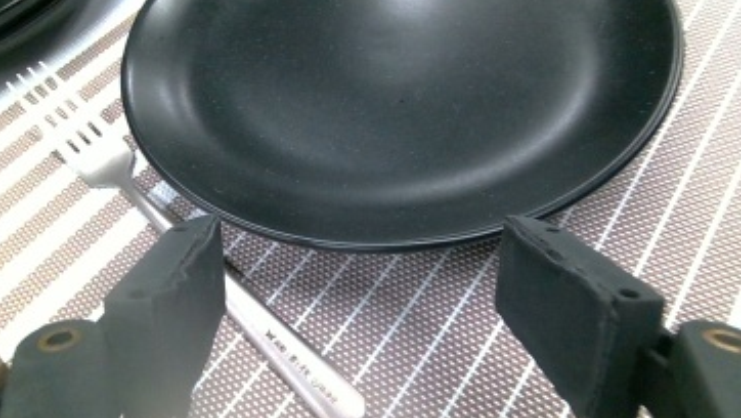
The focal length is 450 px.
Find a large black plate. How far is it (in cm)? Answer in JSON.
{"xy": [369, 109], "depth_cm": 17.5}
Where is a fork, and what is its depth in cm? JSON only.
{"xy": [95, 152], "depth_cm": 19.3}
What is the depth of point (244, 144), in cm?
17.0
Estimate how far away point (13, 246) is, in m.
0.176
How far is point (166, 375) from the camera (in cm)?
6.8
